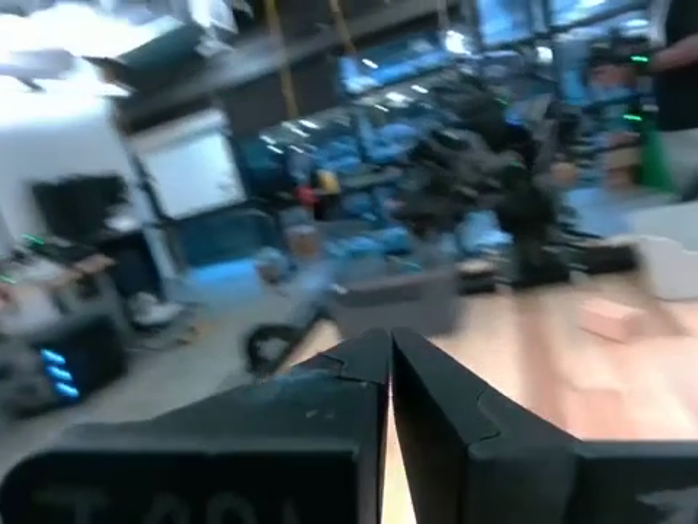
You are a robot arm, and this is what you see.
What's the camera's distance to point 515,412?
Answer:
Roughly 6.6 cm from the viewpoint.
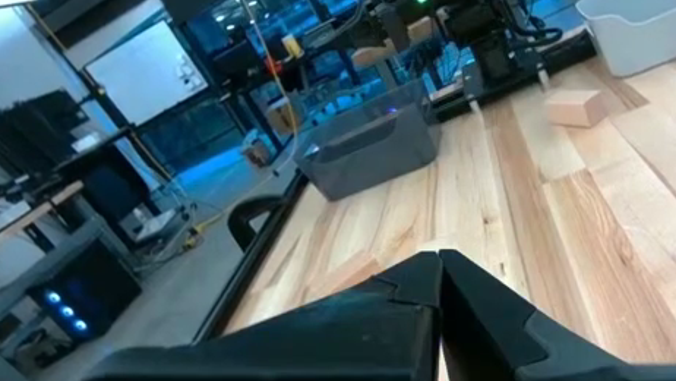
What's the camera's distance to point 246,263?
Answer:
Roughly 62.6 cm from the viewpoint.
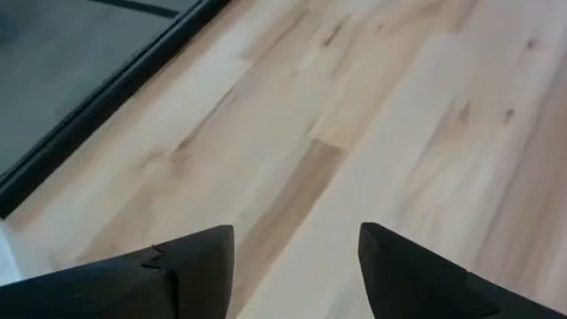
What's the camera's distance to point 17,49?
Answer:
Roughly 233.8 cm from the viewpoint.
